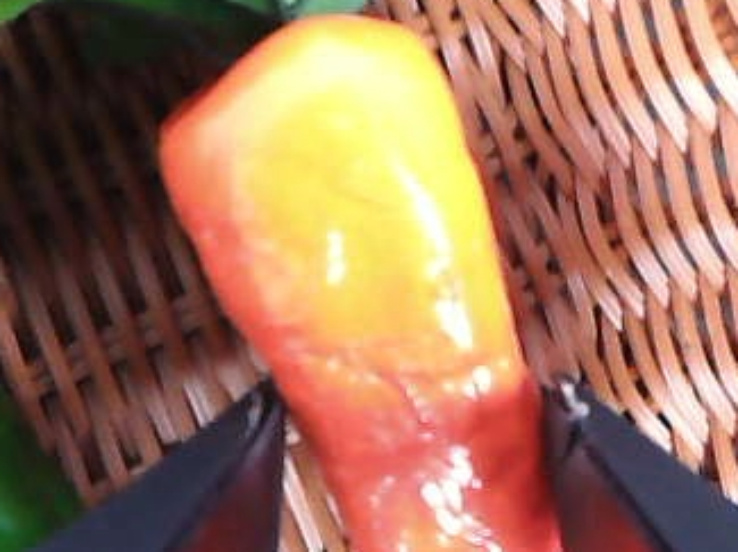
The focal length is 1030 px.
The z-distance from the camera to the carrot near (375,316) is 0.121 meters.
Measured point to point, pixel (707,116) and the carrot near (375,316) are 0.053 meters apart.
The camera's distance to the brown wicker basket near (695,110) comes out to 0.135 meters.
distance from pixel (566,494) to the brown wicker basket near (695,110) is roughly 0.054 meters
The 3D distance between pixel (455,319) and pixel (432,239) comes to 0.010 meters.
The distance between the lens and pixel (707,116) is 0.135 meters.
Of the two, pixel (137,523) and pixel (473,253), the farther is pixel (473,253).
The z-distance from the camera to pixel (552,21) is 0.148 meters.
